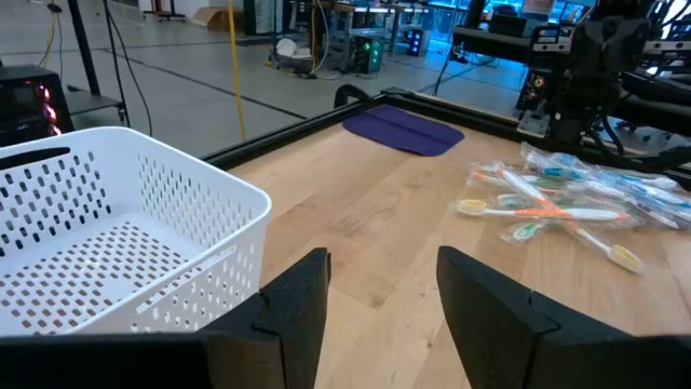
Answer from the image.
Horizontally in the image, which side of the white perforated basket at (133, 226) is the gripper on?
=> right
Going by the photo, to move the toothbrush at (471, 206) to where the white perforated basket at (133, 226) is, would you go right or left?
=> left
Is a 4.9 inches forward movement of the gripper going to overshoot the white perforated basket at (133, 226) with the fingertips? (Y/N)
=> N
